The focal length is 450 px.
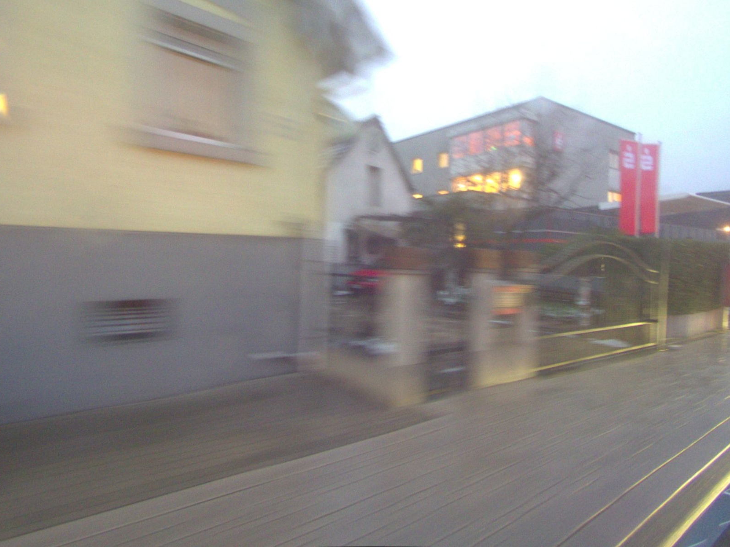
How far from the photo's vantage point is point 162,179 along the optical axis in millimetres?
4419

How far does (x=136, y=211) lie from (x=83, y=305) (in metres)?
0.92

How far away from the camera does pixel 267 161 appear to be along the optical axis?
16.9ft

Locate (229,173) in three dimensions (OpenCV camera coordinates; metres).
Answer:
(-1.44, -1.03, 4.86)

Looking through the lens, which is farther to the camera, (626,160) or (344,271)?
(626,160)

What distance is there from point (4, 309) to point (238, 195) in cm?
224

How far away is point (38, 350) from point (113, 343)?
580 millimetres

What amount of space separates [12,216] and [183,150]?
1493 mm

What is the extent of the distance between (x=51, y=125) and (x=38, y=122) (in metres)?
0.09

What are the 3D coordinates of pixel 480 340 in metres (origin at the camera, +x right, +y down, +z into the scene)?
(2.14, 1.19, 8.34)

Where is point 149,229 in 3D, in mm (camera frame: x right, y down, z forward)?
(-2043, -407, 4340)

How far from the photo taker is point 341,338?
309 inches

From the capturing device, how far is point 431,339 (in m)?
8.26

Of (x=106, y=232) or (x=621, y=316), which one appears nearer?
(x=106, y=232)

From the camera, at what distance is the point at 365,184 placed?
1804 cm

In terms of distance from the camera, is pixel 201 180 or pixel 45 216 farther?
pixel 201 180

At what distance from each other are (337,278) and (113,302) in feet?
7.68

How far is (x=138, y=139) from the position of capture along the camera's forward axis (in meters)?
4.20

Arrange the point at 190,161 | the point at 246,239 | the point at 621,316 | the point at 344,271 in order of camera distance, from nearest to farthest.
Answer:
the point at 190,161 < the point at 246,239 < the point at 344,271 < the point at 621,316

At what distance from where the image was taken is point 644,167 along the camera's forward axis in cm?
2022

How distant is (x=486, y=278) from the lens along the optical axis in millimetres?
5161

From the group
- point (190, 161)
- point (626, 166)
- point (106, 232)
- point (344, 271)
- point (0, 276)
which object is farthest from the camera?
point (626, 166)

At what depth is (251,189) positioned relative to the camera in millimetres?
5031
